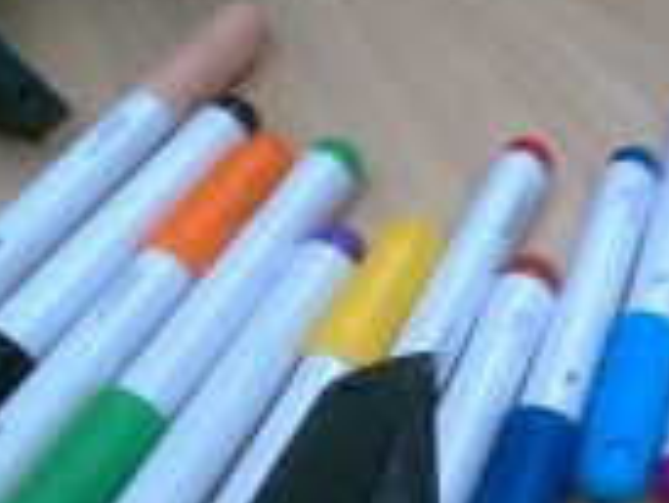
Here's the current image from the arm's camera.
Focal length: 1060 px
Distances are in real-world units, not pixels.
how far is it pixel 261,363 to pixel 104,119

~3.4 in

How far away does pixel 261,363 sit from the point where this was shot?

~9.5 in

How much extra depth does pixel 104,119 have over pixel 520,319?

~1.9 in

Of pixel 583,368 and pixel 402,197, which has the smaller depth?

Pixel 583,368

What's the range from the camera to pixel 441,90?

~12.3 in

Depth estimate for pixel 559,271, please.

~10.6 in

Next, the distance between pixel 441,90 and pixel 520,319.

~3.7 in

